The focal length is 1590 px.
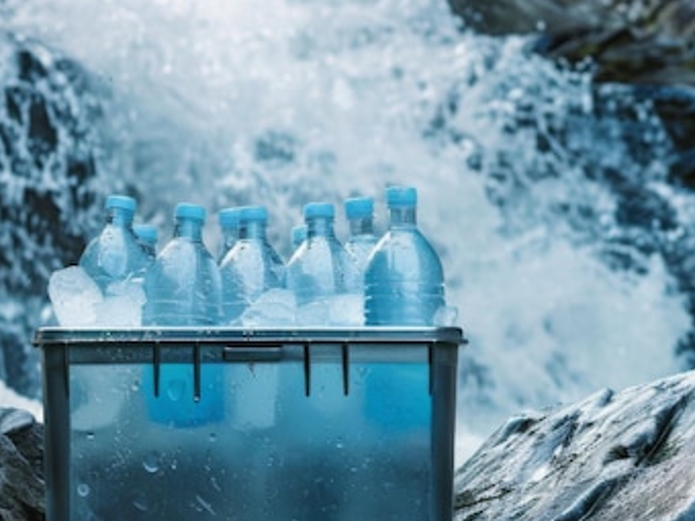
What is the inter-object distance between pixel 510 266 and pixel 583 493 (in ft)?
19.7

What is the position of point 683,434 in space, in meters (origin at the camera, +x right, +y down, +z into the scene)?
(0.70, 0.36, 3.36)

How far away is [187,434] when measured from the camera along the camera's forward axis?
298 cm

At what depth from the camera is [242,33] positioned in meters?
10.6

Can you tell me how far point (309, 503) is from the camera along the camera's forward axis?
118 inches

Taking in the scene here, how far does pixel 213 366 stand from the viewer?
2.96 metres

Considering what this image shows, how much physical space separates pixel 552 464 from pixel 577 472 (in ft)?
0.63

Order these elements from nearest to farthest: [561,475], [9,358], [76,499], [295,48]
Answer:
[76,499] → [561,475] → [9,358] → [295,48]

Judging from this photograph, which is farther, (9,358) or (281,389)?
(9,358)

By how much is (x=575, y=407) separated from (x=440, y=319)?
868mm

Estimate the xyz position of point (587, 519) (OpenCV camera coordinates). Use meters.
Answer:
(0.49, 0.53, 3.26)

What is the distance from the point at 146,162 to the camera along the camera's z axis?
9465 mm

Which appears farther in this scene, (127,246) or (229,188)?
(229,188)

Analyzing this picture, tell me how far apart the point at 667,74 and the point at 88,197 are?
399 cm

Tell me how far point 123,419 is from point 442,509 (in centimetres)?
63

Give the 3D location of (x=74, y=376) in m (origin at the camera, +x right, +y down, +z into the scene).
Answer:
(-0.51, 0.22, 2.96)

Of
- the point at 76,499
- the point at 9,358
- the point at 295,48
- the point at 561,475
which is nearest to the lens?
the point at 76,499

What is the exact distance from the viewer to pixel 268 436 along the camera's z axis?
2.99 m

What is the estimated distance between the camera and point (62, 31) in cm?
984

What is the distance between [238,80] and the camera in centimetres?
1003

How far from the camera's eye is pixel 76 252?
30.3 feet

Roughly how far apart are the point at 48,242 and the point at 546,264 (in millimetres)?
2920
